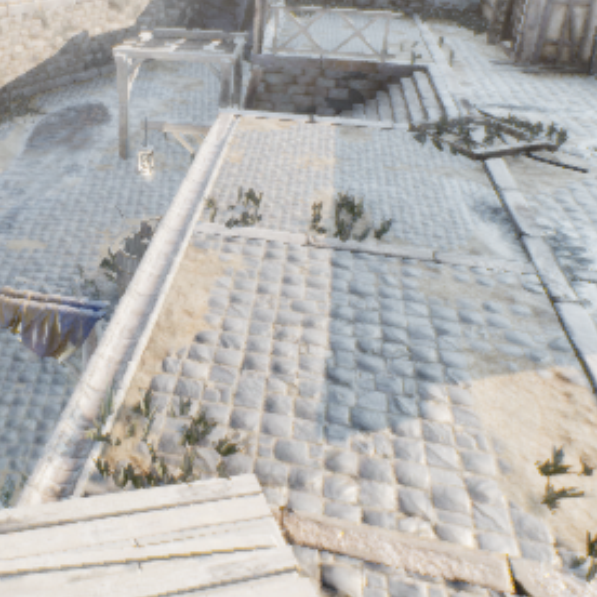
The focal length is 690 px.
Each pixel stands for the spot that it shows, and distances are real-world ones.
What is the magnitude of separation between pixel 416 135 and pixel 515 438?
696 cm

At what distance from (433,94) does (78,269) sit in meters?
8.21

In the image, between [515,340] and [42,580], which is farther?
[515,340]

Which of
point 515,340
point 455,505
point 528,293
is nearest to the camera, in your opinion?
point 455,505

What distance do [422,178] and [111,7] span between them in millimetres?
18853

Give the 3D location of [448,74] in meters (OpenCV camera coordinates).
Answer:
(3.17, -4.95, 15.55)

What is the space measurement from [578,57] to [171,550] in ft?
51.4

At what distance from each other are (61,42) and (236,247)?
1861 centimetres

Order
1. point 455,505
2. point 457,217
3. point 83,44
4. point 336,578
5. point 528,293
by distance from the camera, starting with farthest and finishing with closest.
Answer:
point 83,44
point 457,217
point 528,293
point 455,505
point 336,578

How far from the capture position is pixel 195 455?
538 cm

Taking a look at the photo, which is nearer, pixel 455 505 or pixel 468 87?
pixel 455 505

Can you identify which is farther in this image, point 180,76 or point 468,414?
point 180,76

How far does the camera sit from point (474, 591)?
5015 millimetres

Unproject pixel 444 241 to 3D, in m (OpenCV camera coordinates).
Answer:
(1.68, -0.77, 9.04)

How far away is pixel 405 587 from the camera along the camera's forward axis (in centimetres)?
494

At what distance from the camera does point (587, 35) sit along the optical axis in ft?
54.0

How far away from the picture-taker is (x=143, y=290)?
23.7 feet

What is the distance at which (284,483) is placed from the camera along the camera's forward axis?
545 centimetres

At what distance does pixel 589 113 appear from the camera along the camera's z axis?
550 inches

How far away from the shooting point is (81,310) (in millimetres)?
7199

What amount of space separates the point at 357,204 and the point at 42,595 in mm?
6312

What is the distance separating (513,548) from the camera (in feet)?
17.5

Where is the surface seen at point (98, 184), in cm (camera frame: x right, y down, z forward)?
(-508, -287, 1682)
